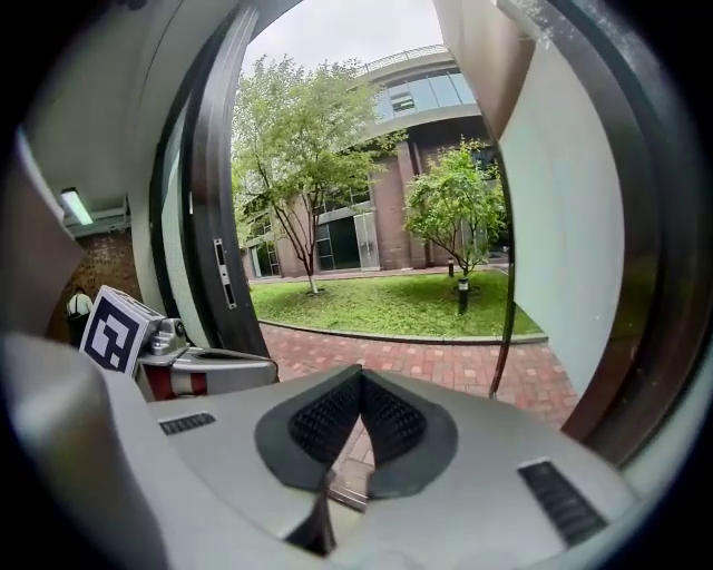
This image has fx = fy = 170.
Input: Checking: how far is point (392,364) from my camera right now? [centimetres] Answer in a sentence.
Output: The range from the camera to point (392,364) is 155 centimetres.
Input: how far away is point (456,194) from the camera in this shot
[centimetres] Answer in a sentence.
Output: The z-distance from the camera to point (456,194) is 218 centimetres.
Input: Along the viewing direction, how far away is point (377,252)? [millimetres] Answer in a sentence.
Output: Point (377,252) sits 7312 millimetres from the camera.
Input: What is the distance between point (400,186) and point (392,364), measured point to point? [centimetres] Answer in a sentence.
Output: A straight line from point (400,186) to point (392,364) would be 664 centimetres long.
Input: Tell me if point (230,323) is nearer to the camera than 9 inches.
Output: Nope.
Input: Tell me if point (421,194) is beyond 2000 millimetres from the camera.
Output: Yep.
